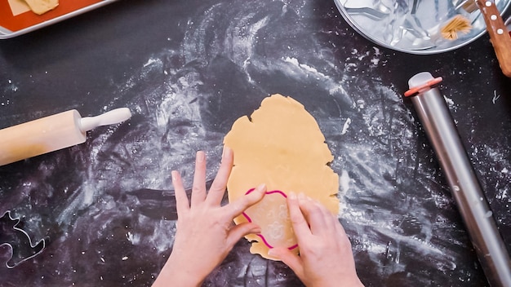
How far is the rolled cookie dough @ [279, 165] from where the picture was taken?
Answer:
around 37.0in
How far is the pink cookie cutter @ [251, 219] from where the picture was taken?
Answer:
around 36.8in
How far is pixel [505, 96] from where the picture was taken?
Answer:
around 37.3in
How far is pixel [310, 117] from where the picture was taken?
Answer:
around 37.4in
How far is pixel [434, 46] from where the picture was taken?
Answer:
around 36.2in
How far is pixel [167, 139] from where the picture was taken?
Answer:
around 37.7in
